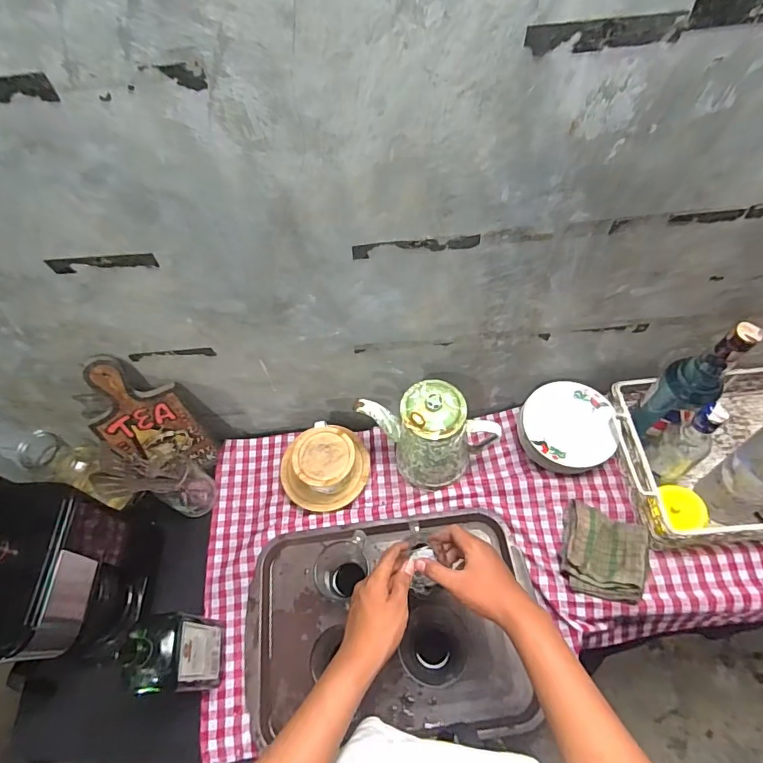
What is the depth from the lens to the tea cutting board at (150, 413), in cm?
75.6
